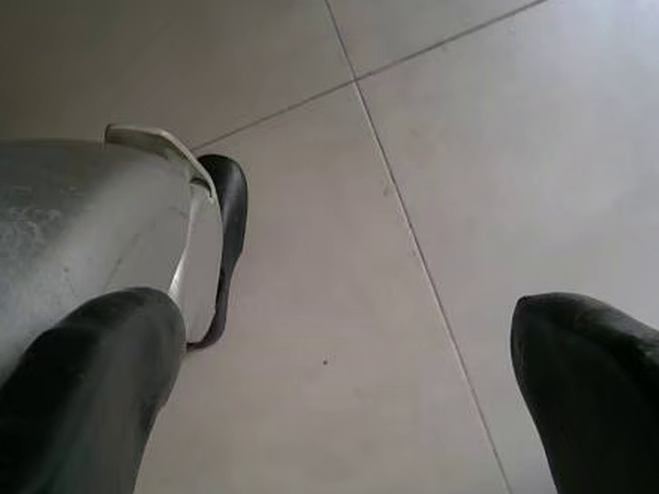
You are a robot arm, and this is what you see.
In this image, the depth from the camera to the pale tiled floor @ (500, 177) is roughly 25in.
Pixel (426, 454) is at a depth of 27in.
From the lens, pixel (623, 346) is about 3in away.
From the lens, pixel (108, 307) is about 3in away.
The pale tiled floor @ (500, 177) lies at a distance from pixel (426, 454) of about 12in.
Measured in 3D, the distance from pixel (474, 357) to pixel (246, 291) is 10in.
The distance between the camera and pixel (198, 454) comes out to 26in.
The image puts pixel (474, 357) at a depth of 26in.
